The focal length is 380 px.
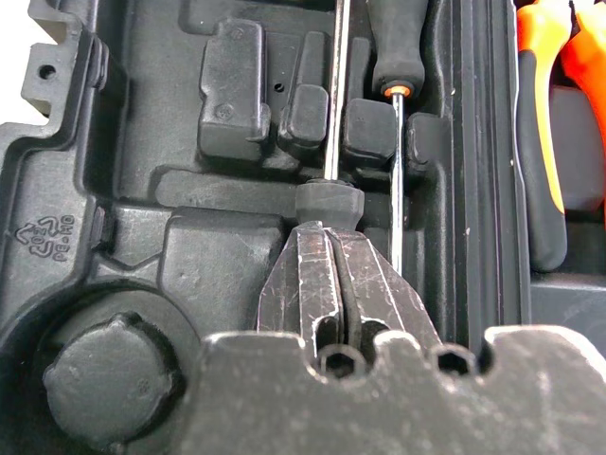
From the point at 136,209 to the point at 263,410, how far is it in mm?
85

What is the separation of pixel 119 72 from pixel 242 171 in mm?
51

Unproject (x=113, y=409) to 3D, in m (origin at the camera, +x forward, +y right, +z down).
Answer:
(0.088, -0.044, 0.044)

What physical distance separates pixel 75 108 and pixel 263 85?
5.5 cm

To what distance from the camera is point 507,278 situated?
105 millimetres

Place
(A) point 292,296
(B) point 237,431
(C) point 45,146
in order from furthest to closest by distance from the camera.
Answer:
(C) point 45,146 → (A) point 292,296 → (B) point 237,431

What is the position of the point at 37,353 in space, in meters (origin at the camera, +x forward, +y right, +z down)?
(0.097, -0.068, 0.034)

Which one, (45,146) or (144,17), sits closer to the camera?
(45,146)

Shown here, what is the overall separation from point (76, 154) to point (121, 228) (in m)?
0.024

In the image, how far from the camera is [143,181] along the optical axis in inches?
4.74

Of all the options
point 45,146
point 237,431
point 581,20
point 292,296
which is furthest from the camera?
point 581,20

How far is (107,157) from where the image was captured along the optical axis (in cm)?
11.7

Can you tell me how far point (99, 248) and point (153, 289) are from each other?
0.019 meters

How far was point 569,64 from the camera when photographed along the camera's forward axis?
0.445 ft

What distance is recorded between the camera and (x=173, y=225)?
0.103 m

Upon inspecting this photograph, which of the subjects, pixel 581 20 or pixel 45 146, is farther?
pixel 581 20

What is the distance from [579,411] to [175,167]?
11.6cm

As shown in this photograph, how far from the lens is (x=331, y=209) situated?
9.7cm

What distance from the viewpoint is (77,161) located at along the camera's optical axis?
103 millimetres

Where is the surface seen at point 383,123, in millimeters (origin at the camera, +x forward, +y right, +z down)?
(120, 28, -32)

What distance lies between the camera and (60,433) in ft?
0.299

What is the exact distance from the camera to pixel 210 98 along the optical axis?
0.375 ft
